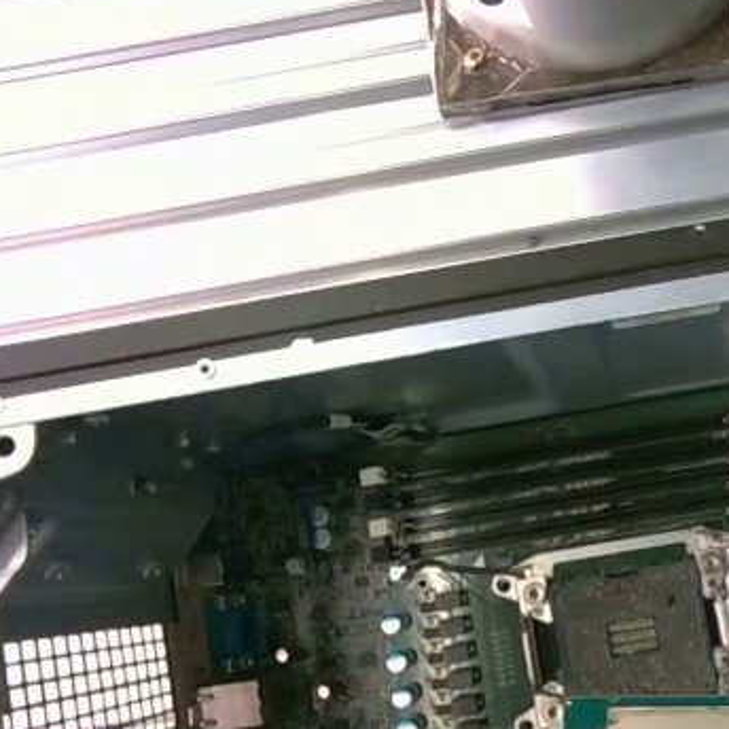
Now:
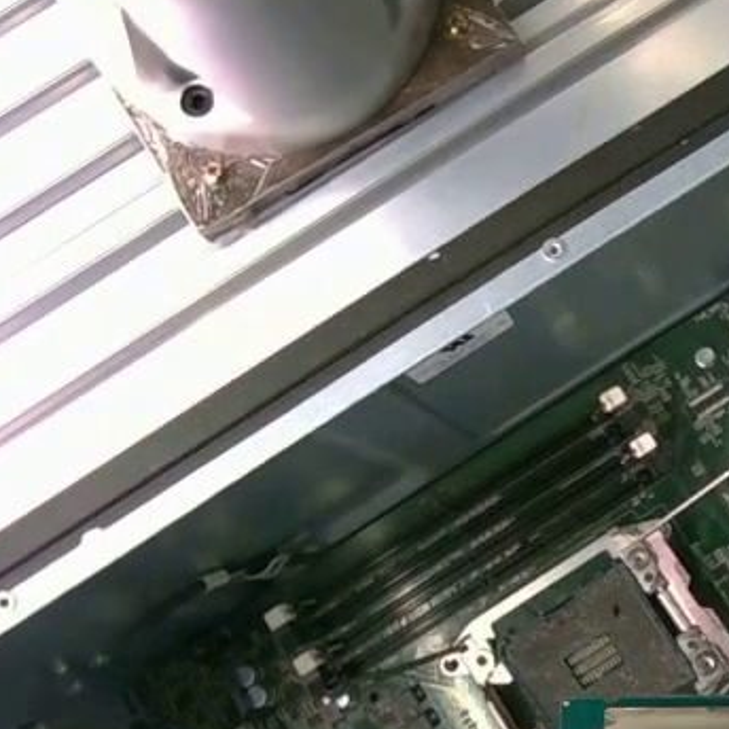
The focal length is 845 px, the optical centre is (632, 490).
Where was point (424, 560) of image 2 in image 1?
[519, 482]
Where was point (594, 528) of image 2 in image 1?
[682, 519]
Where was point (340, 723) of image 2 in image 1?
[383, 594]
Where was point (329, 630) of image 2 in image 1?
[410, 507]
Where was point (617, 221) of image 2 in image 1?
out of view
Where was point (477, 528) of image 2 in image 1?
[578, 474]
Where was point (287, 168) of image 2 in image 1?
[540, 81]
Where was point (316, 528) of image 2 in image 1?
[435, 413]
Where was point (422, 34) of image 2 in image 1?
[712, 12]
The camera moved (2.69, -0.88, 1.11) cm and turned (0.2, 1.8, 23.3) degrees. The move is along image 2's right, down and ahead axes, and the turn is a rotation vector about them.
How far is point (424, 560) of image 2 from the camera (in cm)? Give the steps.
Same point in image 1: (519, 482)
Lens distortion: small
Without the rotation = (519, 482) rotated by (-0.2, -1.8, -23.3) degrees = (499, 536)
Disparity in x = 499 - 424 = 75 px
Pixels from centre = 499 - 632 = -133 px
Depth = (focal length · move right - pixels from centre · move ahead) / disparity = (845 · 2.69 - (-133) · 1.11) / 75 = (2273.05 - (-147.63)) / 75 = 2420.68 / 75 = 32.3 cm
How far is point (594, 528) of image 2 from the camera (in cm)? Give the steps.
Same point in image 1: (682, 519)
Lens distortion: small
Without the rotation = (682, 519) rotated by (-0.2, -1.8, -23.3) degrees = (664, 505)
Disparity in x = 664 - 594 = 70 px
Pixels from centre = 664 - 632 = 32 px
Depth = (focal length · move right - pixels from centre · move ahead) / disparity = (845 · 2.69 - 32 · 1.11) / 70 = (2273.05 - 35.52) / 70 = 2237.53 / 70 = 32.0 cm
